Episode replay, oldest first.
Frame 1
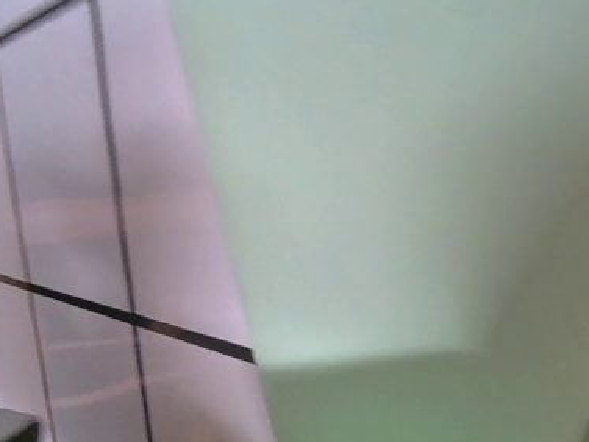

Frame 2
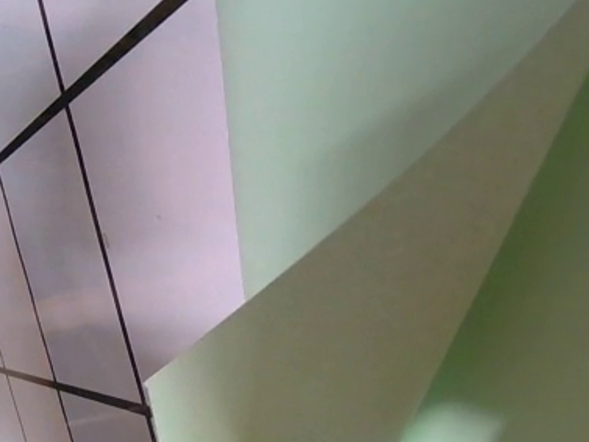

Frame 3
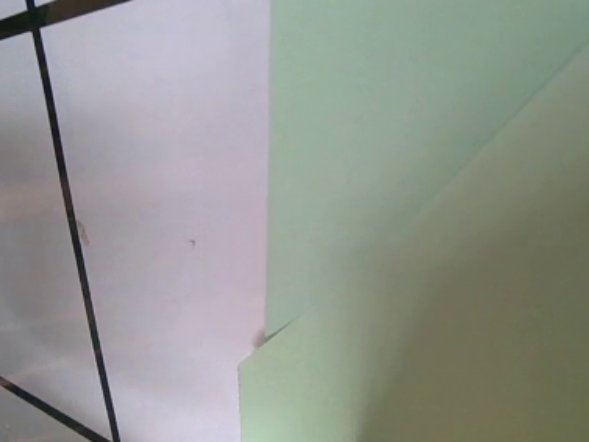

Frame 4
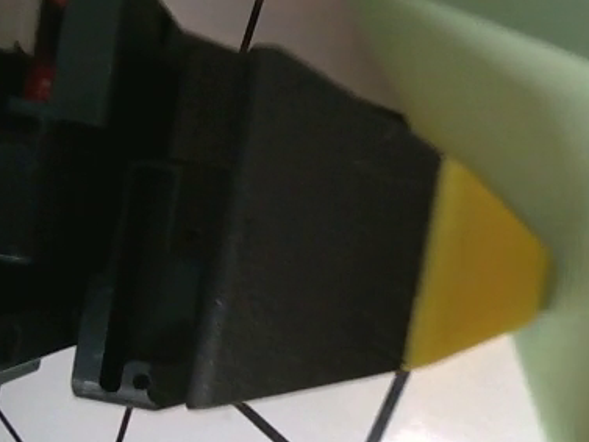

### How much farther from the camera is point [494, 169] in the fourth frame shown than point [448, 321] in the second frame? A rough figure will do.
6 centimetres.

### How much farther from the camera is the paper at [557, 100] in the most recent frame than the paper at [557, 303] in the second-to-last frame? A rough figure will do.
7 centimetres.

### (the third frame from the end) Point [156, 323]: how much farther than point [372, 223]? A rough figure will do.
Approx. 9 centimetres.

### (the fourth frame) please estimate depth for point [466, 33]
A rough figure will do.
Approx. 15 centimetres.

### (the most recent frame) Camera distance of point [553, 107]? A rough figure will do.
Approx. 14 centimetres.

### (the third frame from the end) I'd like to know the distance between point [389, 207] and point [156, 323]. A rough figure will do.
Approx. 11 centimetres.

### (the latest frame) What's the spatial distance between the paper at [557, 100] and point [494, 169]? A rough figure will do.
Approx. 2 centimetres.

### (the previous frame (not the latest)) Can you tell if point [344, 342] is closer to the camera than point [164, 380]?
Yes.

